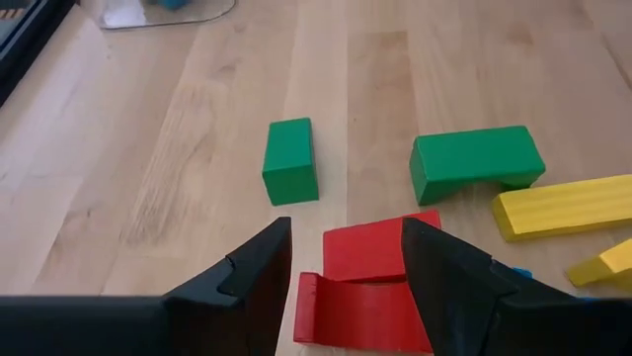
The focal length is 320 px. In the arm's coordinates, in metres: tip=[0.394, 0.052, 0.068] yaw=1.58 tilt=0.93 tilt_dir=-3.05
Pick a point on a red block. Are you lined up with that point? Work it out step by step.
Red block: pixel (362, 258)
Where the gripper would land if it went straight down: (352, 285)
Gap right in the image ≈ 0.006 m
Gap up in the image ≈ 0.013 m
Image right, in the arm's axes = (cos(yaw), sin(yaw)) = (cos(1.58), sin(1.58)) = (-0.009, 1.000)
Image up, in the arm's axes = (-sin(yaw), cos(yaw)) = (-1.000, -0.009)
Move = gap right · image right + gap up · image up = 0.006 · (-0.009, 1.000) + 0.013 · (-1.000, -0.009) = (-0.013, 0.006) m
Target = tip + move = (0.394, 0.052) + (-0.013, 0.006) = (0.381, 0.058) m
Distance to move = √((-0.013)² + 0.006²) = 0.014 m
Lined up (within 0.02 m)? 0.014 < 0.02, so yes
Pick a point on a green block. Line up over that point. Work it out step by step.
Green block: pixel (490, 154)
Where the gripper would land if it went straight down: (352, 285)
Gap right in the image ≈ 0.077 m
Gap up in the image ≈ 0.058 m
Image right, in the arm's axes = (cos(yaw), sin(yaw)) = (cos(1.58), sin(1.58)) = (-0.009, 1.000)
Image up, in the arm's axes = (-sin(yaw), cos(yaw)) = (-1.000, -0.009)
Move = gap right · image right + gap up · image up = 0.077 · (-0.009, 1.000) + 0.058 · (-1.000, -0.009) = (-0.059, 0.076) m
Target = tip + move = (0.394, 0.052) + (-0.059, 0.076) = (0.335, 0.128) m
Distance to move = √((-0.059)² + 0.076²) = 0.096 m
Lined up already (within 0.02 m)? 0.096 ≥ 0.02, so no
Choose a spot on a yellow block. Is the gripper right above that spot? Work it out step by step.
Yellow block: pixel (576, 207)
Where the gripper would land if it went straight down: (352, 285)
Gap right in the image ≈ 0.117 m
Gap up in the image ≈ 0.034 m
Image right, in the arm's axes = (cos(yaw), sin(yaw)) = (cos(1.58), sin(1.58)) = (-0.009, 1.000)
Image up, in the arm's axes = (-sin(yaw), cos(yaw)) = (-1.000, -0.009)
Move = gap right · image right + gap up · image up = 0.117 · (-0.009, 1.000) + 0.034 · (-1.000, -0.009) = (-0.035, 0.117) m
Target = tip + move = (0.394, 0.052) + (-0.035, 0.117) = (0.359, 0.169) m
Distance to move = √((-0.035)² + 0.117²) = 0.122 m
Lined up (within 0.02 m)? 0.122 ≥ 0.02, so no
